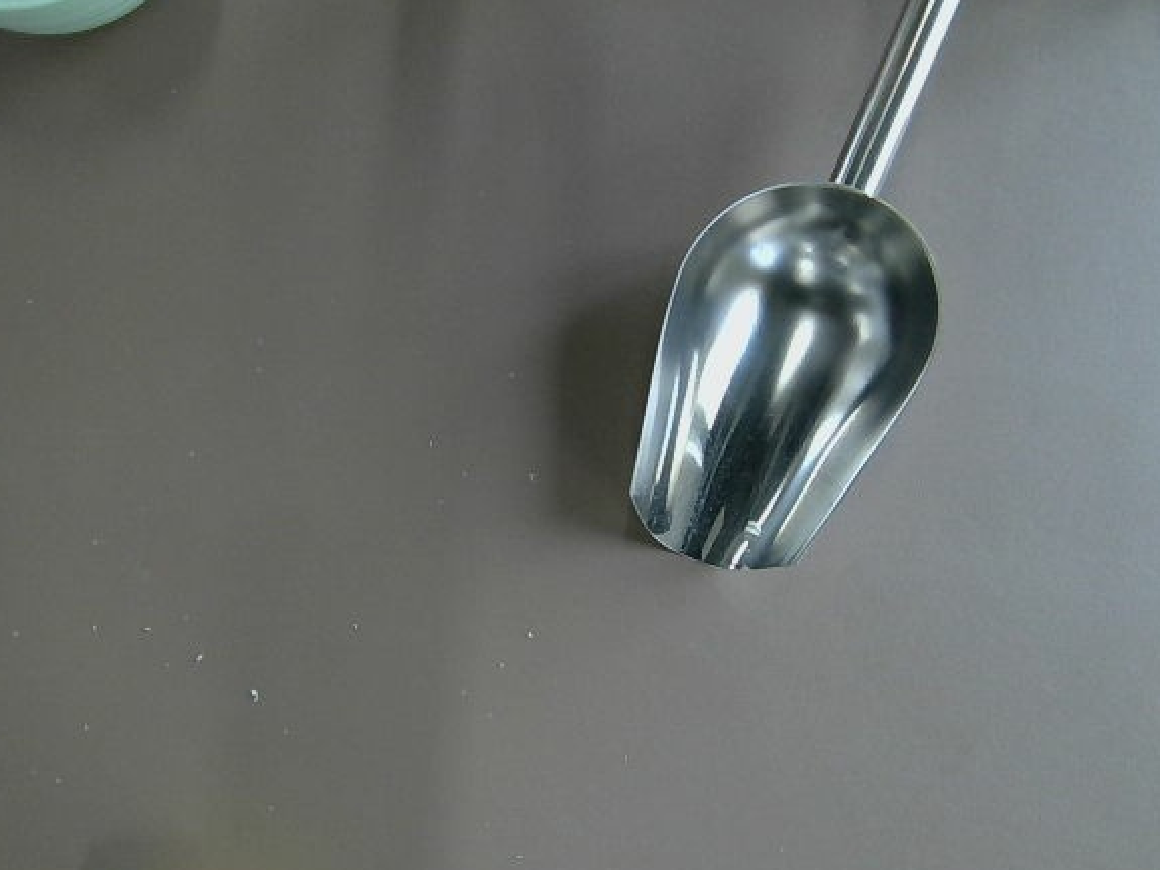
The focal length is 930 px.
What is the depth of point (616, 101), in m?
0.39
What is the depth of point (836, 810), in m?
0.37
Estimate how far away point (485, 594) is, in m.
0.38
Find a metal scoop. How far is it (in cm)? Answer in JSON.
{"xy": [799, 323], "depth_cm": 36.1}
